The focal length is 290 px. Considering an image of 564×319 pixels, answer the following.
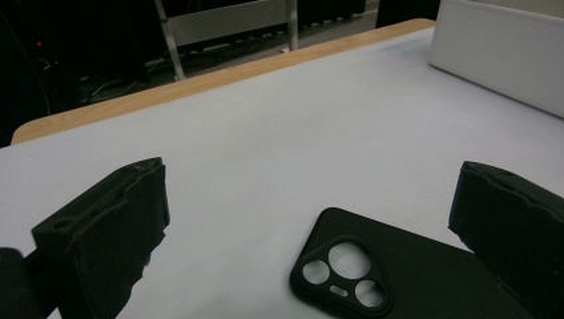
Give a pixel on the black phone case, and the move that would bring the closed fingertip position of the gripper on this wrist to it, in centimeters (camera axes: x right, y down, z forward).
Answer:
(405, 273), offset (7.1, 6.7, 7.5)

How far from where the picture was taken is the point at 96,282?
60 millimetres

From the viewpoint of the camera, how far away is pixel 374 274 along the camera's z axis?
0.617ft

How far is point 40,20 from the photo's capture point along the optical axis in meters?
1.516

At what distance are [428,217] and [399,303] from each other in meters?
0.086

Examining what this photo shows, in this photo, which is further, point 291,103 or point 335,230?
point 291,103

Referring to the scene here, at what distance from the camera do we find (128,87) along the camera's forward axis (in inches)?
69.58

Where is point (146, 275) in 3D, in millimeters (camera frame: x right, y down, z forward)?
(-98, 84, 208)

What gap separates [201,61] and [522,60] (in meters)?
1.954

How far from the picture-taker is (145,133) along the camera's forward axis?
1.113 feet

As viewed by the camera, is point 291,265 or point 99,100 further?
point 99,100

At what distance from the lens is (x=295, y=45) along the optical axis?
186.2 cm

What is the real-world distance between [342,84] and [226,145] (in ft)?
0.627

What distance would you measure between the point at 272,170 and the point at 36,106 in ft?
4.323

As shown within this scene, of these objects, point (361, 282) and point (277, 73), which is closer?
point (361, 282)

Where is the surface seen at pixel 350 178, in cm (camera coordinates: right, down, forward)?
(6.4, 1.7, 26.9)

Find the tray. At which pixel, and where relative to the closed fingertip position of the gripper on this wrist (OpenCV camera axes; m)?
(499, 53), offset (0.249, -0.134, 0.227)

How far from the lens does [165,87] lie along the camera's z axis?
46.6cm

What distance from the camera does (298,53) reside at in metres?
0.540
